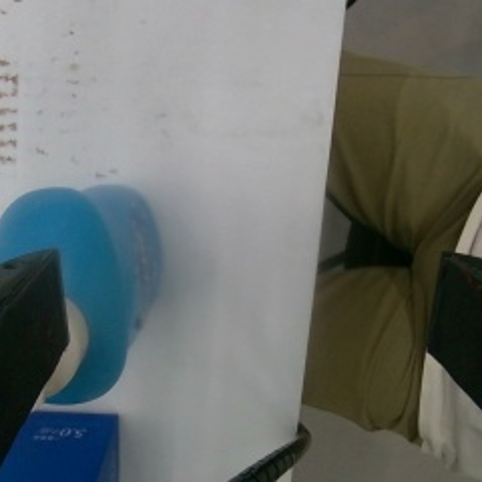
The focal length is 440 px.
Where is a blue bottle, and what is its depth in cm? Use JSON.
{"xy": [95, 223], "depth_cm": 15.3}
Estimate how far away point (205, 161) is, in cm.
29.4
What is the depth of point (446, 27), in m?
1.011
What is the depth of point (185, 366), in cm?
31.2
